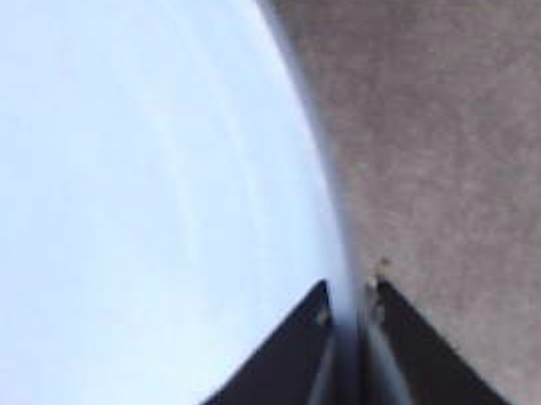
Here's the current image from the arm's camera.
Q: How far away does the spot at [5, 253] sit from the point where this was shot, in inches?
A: around 7.5 in
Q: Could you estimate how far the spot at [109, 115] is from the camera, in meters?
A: around 0.163 m
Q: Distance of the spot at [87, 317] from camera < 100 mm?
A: no
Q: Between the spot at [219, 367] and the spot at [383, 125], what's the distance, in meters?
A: around 0.123 m
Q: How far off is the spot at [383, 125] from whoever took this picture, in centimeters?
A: around 26.7 cm
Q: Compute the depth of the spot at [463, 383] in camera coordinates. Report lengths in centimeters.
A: around 9.8 cm
